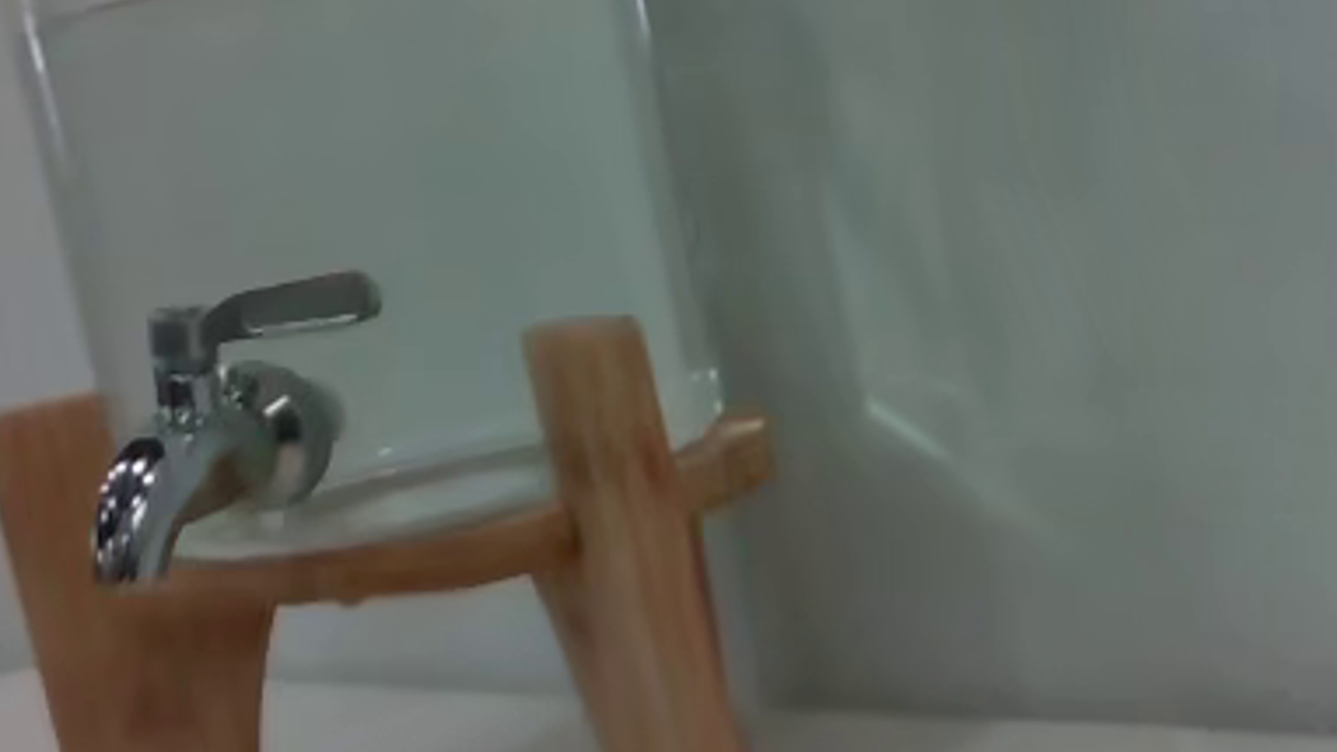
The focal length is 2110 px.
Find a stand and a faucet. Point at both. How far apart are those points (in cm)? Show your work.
Stand: pixel (155, 669), depth ≈ 54.1 cm
Faucet: pixel (243, 431), depth ≈ 46.4 cm
Difference in the image plane ≈ 7.7 cm
Depth difference = 54.1 − 46.4 = 7.7 cm
Straight-line distance = √(difference in the image plane² + depth difference²) = √(7.7² + 7.7²) = 10.9 cm
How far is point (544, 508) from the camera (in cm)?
47.7
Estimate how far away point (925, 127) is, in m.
0.572
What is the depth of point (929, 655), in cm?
61.7
